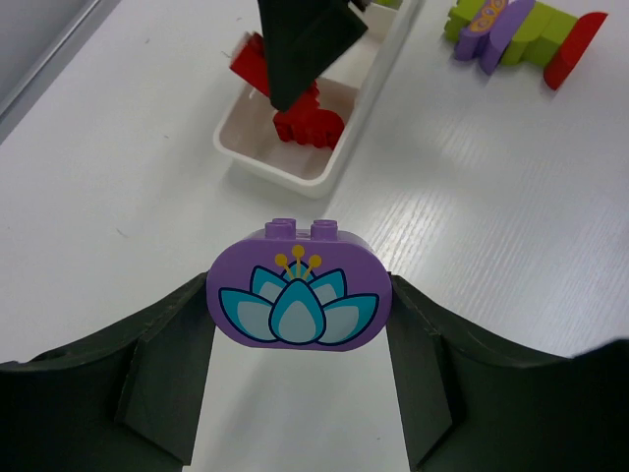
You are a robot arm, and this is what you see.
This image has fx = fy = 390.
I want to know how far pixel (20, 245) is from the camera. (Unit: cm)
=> Estimated at 36.1 cm.
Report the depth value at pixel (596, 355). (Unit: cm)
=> About 4.0 cm from the camera.
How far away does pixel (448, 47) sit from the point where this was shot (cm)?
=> It's 37.0 cm away.
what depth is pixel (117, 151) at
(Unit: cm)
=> Approximately 37.7 cm.
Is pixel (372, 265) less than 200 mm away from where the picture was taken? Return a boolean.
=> True
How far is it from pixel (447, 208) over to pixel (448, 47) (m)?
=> About 0.165 m apart.
